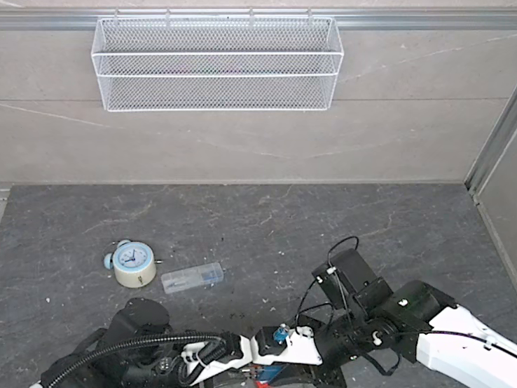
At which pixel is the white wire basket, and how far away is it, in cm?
(264, 71), 95.6 cm
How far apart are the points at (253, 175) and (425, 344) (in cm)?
77.3
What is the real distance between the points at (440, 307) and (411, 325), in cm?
4.3
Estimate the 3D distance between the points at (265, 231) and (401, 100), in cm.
40.3
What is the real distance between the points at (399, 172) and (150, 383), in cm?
89.1
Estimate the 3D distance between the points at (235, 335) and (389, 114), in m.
0.72
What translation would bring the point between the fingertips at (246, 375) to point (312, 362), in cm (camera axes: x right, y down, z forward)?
8.2, -3.4, -6.2
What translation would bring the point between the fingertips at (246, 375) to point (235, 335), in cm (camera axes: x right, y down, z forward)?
-2.1, -7.7, -10.0
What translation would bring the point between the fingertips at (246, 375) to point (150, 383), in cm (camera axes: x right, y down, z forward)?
-12.7, -1.5, -9.0
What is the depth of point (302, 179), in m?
1.26
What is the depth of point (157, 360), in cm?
63.7
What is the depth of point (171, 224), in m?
1.16
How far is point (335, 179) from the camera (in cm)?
125.7
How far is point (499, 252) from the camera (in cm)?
116.9
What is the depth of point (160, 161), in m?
1.22
